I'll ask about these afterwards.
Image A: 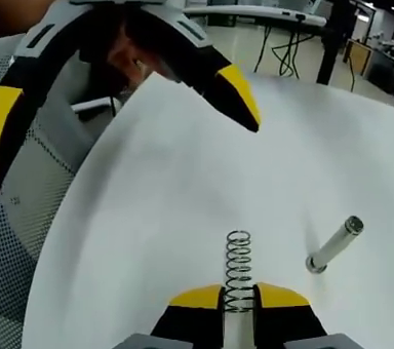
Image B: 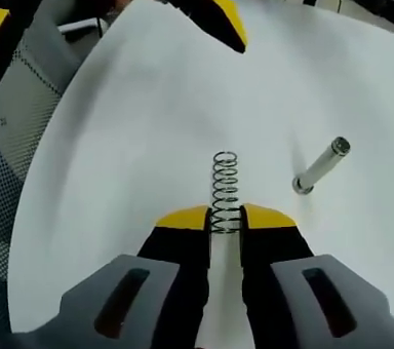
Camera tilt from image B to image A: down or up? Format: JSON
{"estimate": "up"}

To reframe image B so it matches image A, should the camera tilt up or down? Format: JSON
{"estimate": "up"}

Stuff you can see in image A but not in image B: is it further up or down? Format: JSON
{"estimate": "up"}

